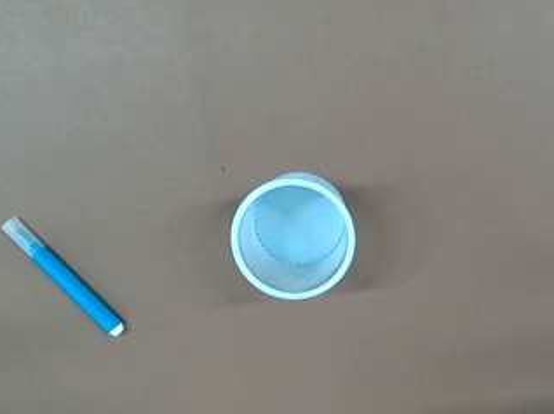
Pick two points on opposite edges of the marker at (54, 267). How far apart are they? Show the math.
True span ~ 13.4 cm
Endpoints: (8, 221), (120, 333)
Span in the image = sqrt((120 - 8)**2 + (333 - 221)**2) = 158 px
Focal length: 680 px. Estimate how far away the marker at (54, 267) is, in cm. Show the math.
Depth = focal length * true span / span in the image = 680 * 13.4 / 158 = 57.7 cm
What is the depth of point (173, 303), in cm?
59.7
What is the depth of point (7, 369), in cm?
60.8
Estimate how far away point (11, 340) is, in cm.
60.2
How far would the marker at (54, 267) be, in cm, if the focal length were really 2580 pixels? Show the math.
Depth = focal length * true span / span in the image = 2580 * 13.4 / 158 = 218.8 cm
